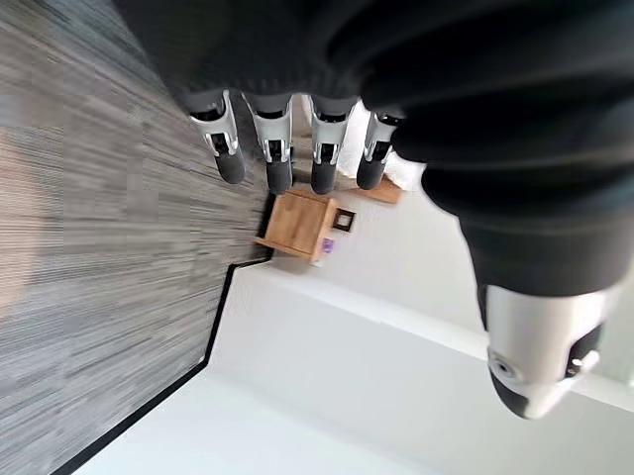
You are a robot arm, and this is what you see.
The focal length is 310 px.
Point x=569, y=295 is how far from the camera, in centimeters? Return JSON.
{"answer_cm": 9}
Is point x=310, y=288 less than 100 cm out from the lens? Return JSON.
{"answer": false}
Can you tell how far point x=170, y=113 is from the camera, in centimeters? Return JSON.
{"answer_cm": 98}
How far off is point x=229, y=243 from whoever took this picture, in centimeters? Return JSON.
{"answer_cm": 163}
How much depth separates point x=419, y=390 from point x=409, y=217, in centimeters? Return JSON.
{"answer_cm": 55}
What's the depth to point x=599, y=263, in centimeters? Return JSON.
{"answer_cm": 8}
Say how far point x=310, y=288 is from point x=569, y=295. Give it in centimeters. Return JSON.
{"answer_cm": 174}
